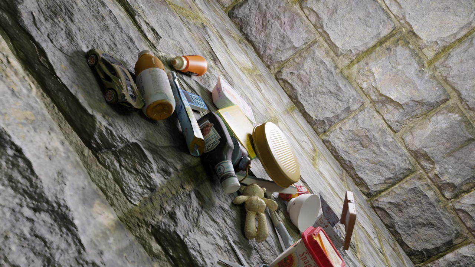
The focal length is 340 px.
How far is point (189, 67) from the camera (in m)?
1.001
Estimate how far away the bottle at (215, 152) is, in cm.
76.7
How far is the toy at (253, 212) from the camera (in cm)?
77.2
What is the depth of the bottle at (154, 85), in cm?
72.8
